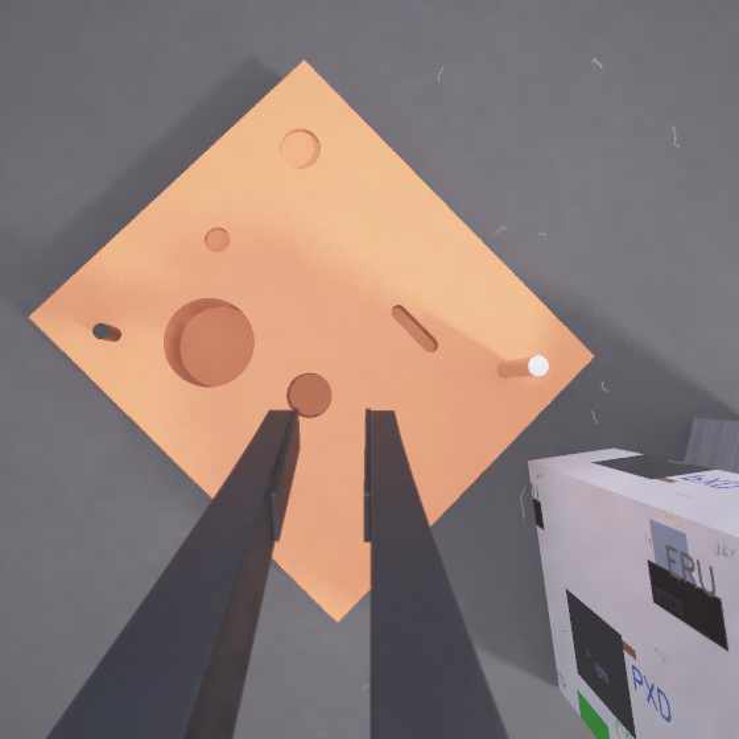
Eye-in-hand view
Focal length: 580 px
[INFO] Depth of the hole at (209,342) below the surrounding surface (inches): 1.0
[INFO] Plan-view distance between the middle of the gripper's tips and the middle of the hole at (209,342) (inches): 2.2
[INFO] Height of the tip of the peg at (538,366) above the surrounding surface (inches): 1.5
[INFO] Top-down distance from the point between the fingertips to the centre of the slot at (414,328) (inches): 1.9
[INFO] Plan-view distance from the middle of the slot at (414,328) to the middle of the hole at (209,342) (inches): 3.3
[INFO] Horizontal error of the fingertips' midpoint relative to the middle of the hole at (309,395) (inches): 0.5
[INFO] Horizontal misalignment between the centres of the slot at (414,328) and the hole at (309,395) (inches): 2.0
